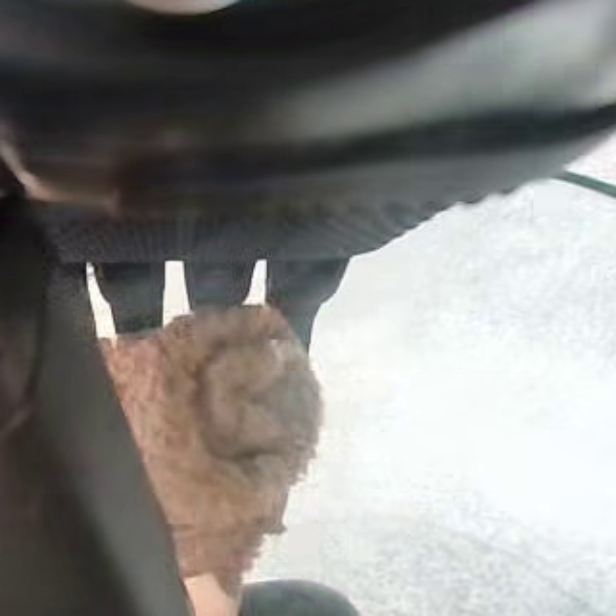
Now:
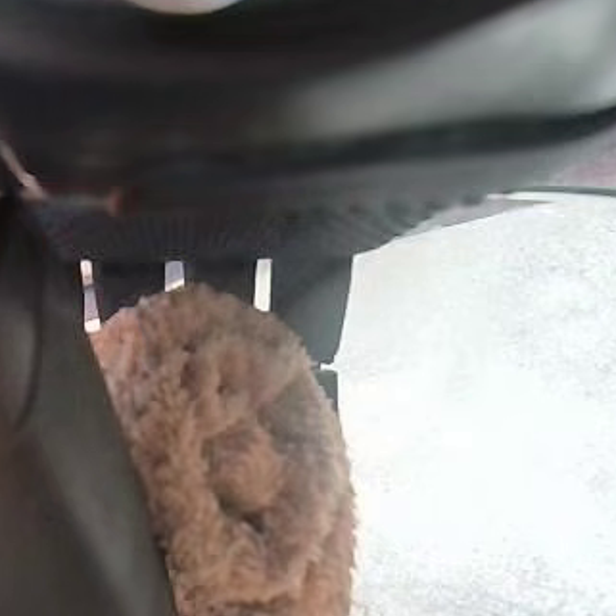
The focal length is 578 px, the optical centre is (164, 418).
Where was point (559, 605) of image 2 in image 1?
[496, 532]
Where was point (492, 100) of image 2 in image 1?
on the gripper
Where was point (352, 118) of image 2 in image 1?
on the gripper
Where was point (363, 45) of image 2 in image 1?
on the gripper
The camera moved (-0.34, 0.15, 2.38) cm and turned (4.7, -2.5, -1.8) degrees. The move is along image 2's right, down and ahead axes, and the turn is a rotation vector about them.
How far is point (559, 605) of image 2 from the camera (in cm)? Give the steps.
Same point in image 1: (496, 532)
Lens distortion: small
Corrected for the turn = (496, 532) rotated by (-4.7, 2.5, 1.8) degrees = (533, 597)
Parallax in x = 533 - 559 = -26 px
Pixels from centre = 533 - 164 = 369 px
Depth = (focal length · move right - pixels from centre · move ahead) / parallax = (578 · (-0.34) - 369 · 2.38) / (-26) = (-196.52 - 878.22) / (-26) = -1074.74 / (-26) = 41.3 cm
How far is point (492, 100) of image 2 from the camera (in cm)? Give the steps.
Same point in image 1: it moves with the camera, so can't triangulate
Estimated depth ≈ 4.6 cm
